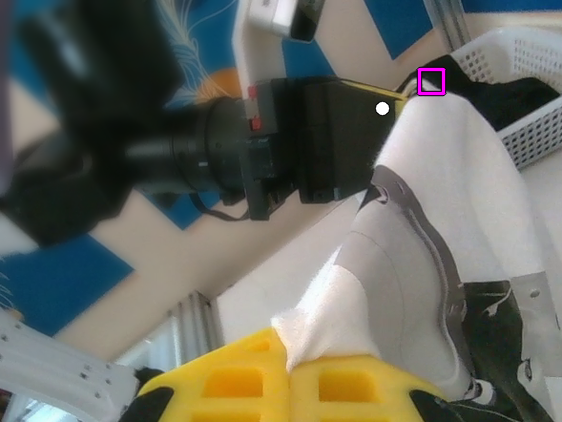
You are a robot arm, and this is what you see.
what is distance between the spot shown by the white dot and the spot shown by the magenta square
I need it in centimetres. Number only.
52.6
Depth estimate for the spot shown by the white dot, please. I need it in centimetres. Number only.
17.2
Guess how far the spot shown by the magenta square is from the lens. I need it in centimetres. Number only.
62.4
